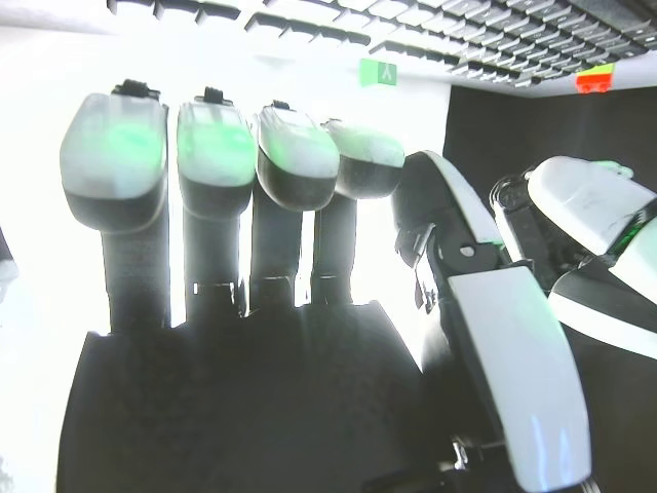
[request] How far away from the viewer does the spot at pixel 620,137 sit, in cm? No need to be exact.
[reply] 48 centimetres
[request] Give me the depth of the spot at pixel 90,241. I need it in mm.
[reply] 340 millimetres
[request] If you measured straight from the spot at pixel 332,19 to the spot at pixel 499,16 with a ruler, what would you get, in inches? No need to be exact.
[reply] 4 inches
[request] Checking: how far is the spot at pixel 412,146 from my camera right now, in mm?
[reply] 497 millimetres
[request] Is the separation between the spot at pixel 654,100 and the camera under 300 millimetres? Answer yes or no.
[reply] no
